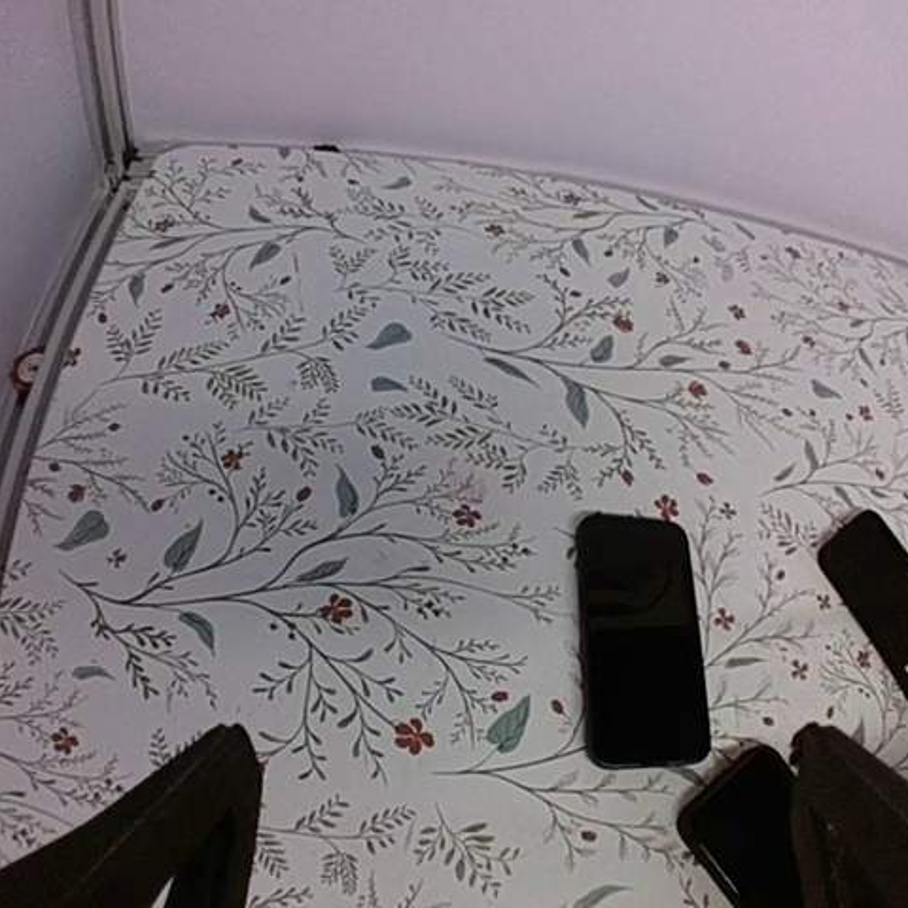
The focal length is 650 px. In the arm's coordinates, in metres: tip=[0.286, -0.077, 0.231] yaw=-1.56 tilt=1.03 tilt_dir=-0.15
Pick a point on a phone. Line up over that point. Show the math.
Phone: pixel (644, 657)
Where the gripper would land: (407, 793)
Error right in the picture ≈ 0.123 m
Error up in the picture ≈ 0.075 m
Picture right, in the arm's axes = (cos(yaw), sin(yaw)) = (cos(-1.56), sin(-1.56)) = (0.011, -1.000)
Picture up, in the arm's axes = (-sin(yaw), cos(yaw)) = (1.000, 0.011)
Move = error right × picture right + error up × picture up = 0.123 × (0.011, -1.000) + 0.075 × (1.000, 0.011) = (0.076, -0.122) m
Target = tip + move = (0.286, -0.077) + (0.076, -0.122) = (0.362, -0.199) m
Length of the move = √(0.076² + (-0.122)²) = 0.144 m
Already lined up (within 0.02 m)? 0.144 ≥ 0.02, so no
